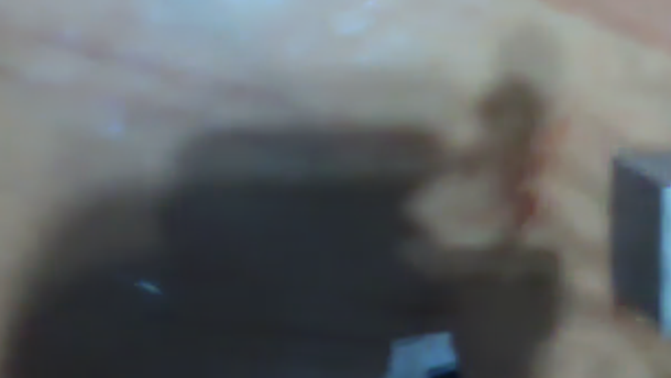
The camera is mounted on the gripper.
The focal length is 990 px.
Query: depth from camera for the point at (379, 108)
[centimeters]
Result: About 40.7 centimeters.
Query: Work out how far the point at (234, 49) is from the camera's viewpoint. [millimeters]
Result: About 398 millimeters.
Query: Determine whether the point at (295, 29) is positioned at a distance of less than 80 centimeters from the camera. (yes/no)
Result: Yes.
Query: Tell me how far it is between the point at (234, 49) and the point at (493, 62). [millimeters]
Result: About 107 millimeters.
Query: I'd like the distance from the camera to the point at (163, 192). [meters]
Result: About 0.406 meters.
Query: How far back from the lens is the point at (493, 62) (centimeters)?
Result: About 40.8 centimeters.
